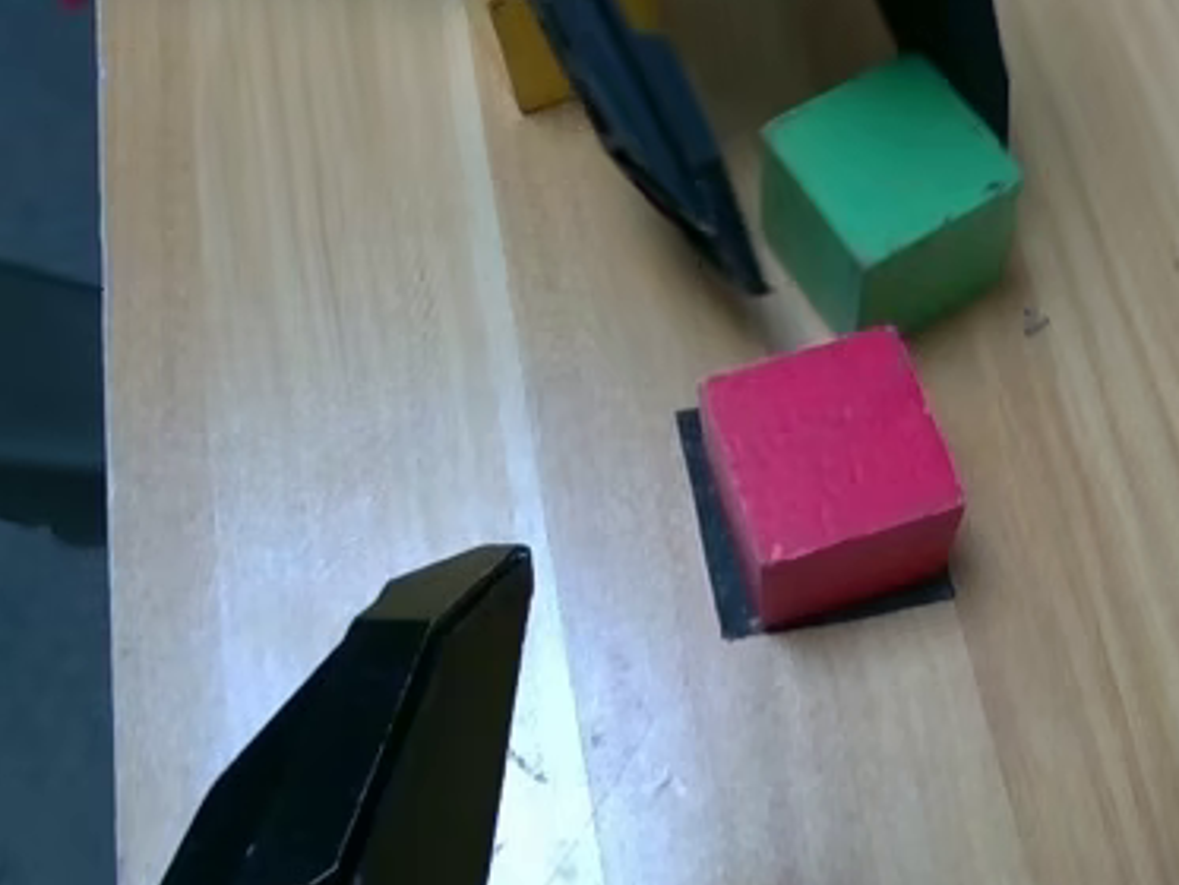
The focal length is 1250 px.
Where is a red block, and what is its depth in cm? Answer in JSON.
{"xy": [836, 472], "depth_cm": 23.3}
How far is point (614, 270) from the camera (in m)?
0.295
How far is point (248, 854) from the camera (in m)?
0.080
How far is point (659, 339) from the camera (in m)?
0.288
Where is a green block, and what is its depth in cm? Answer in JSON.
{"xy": [892, 188], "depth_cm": 26.0}
